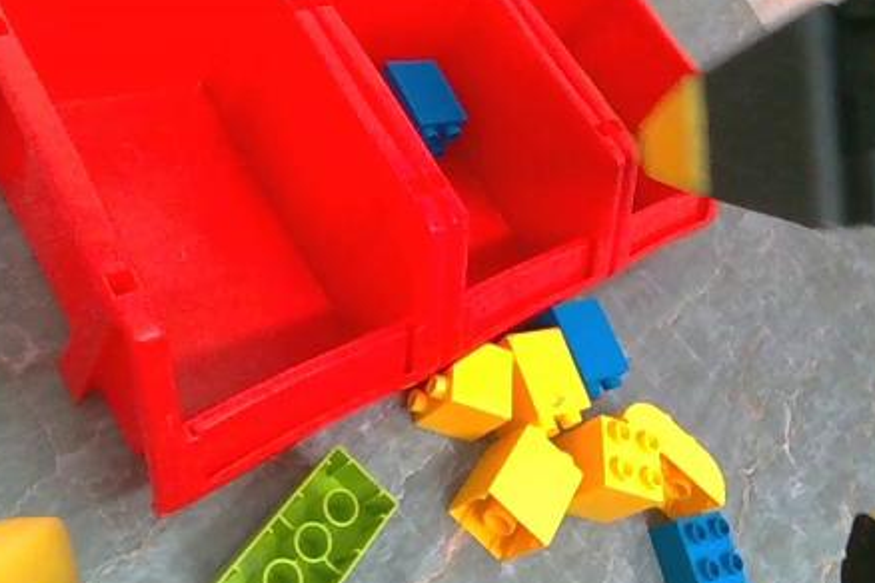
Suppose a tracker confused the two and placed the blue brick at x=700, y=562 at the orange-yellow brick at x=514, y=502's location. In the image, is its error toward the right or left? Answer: Left.
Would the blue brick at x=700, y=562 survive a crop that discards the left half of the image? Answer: Yes.
